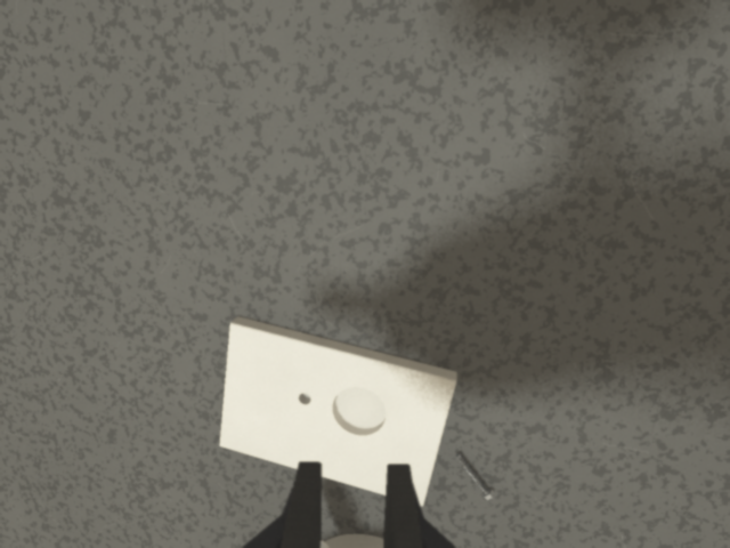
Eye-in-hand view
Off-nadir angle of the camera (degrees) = 20 degrees
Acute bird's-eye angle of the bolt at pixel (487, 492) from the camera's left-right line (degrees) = 52 degrees
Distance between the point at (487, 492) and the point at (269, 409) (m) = 0.108 metres
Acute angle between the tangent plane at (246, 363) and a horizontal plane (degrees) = 0 degrees
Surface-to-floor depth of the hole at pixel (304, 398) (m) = 0.006 metres
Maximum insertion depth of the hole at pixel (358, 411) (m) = 0.005 metres
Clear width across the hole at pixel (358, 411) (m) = 0.025 metres
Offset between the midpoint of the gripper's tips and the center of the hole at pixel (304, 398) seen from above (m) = 0.050 metres
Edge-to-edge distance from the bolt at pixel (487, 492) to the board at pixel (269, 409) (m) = 0.009 metres
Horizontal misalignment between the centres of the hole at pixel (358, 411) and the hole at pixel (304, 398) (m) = 0.026 metres
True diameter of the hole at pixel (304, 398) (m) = 0.006 metres
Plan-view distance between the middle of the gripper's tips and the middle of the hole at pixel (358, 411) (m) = 0.034 metres
